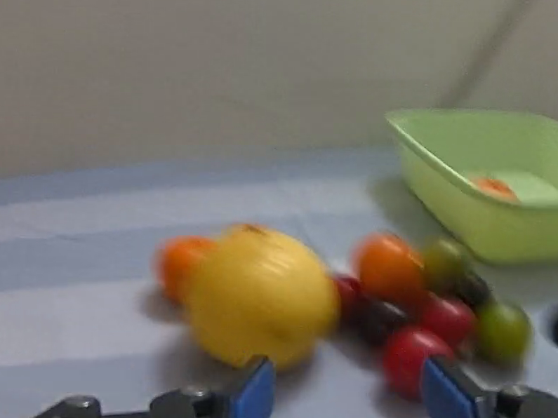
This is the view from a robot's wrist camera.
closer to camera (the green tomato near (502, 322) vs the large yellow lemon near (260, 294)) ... large yellow lemon
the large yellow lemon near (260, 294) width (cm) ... 6
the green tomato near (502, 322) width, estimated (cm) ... 3
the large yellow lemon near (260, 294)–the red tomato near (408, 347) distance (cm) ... 7
